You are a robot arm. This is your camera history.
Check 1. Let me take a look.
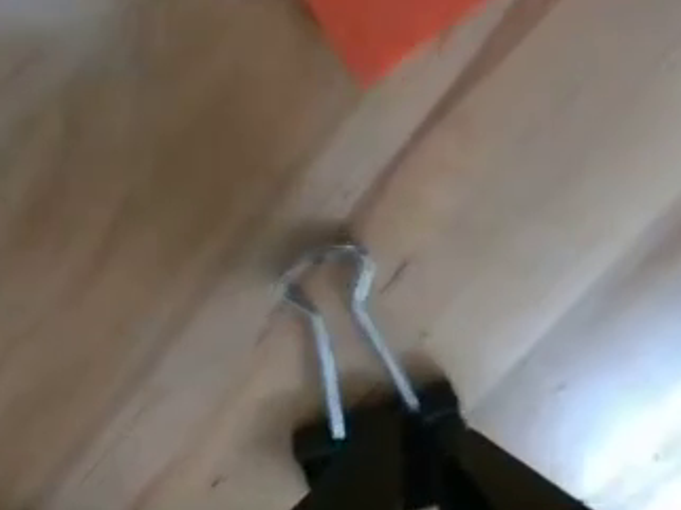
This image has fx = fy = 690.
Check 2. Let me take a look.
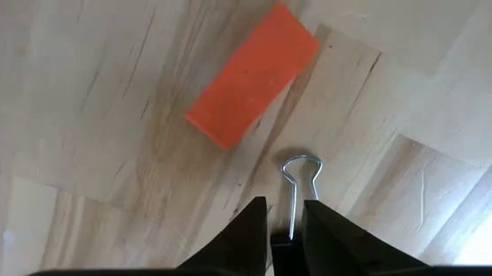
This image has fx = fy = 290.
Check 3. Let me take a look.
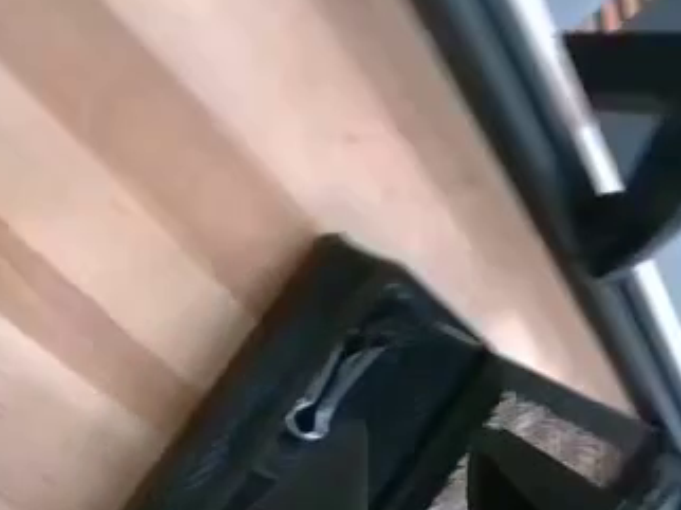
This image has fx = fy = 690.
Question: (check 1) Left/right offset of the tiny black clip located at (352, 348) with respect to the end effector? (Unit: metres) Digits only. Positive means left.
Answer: 0.012

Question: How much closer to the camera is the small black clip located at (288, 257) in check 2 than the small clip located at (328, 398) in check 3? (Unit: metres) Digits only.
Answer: 0.089

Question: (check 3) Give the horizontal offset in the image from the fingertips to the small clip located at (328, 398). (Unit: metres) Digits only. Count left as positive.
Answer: 0.020

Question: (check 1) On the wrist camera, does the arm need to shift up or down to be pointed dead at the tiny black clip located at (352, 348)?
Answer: up

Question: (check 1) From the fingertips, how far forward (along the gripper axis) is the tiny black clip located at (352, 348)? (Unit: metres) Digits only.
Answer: 0.012

